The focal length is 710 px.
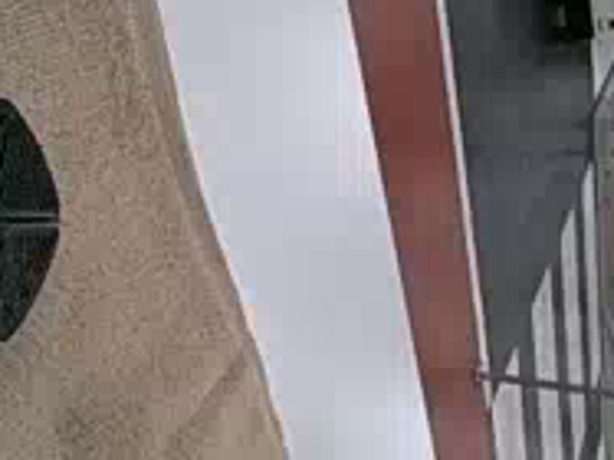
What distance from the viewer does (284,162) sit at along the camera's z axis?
1.268ft

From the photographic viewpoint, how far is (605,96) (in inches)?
262.86

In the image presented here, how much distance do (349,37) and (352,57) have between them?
1.2cm

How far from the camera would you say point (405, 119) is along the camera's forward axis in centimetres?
262.1

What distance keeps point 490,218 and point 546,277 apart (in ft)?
4.804

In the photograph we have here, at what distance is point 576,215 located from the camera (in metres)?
5.787

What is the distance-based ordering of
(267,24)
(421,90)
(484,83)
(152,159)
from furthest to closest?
(484,83) > (421,90) > (267,24) > (152,159)

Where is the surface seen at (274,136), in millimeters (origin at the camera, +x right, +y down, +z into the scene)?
(-17, -50, 377)

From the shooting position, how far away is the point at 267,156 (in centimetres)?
37.3

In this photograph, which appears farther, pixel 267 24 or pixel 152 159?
pixel 267 24

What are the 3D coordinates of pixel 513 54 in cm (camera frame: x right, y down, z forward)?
(116.3, -99.0, 400.0)

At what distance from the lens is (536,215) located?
4.604 metres

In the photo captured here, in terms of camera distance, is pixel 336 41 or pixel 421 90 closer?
pixel 336 41

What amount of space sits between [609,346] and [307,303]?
24.635 ft

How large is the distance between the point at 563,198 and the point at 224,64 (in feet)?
17.419

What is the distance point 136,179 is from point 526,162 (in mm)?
4298

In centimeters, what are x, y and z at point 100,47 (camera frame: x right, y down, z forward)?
(-8.0, -7.1, 27.4)

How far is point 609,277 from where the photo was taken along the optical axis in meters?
7.200

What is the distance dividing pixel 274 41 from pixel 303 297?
144 mm

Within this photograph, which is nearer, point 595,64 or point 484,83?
point 484,83

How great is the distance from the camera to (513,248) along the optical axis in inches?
162.72

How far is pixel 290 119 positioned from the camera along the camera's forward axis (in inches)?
15.28

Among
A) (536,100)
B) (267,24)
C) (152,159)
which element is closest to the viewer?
(152,159)
